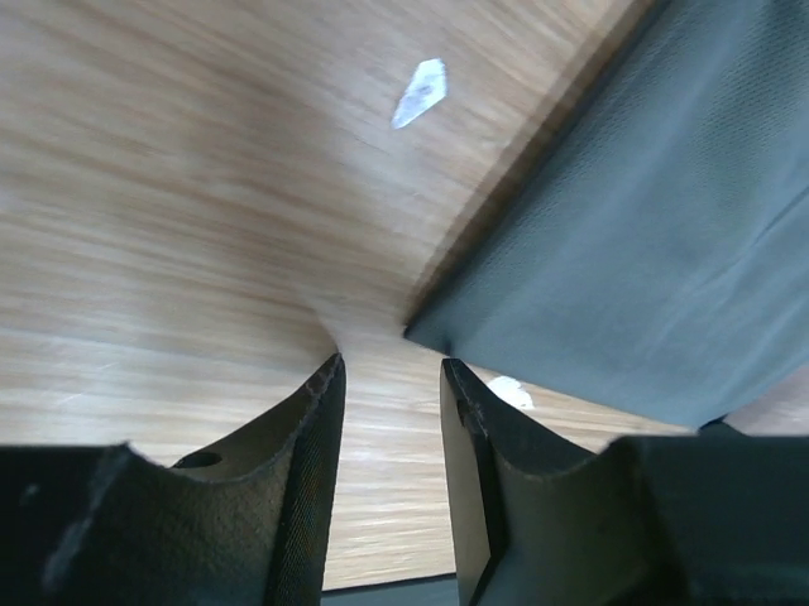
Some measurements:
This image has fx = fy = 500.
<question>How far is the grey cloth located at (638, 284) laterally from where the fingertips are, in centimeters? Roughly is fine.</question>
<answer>9 centimeters to the right</answer>
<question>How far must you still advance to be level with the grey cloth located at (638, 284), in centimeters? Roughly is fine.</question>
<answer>approx. 3 centimeters</answer>
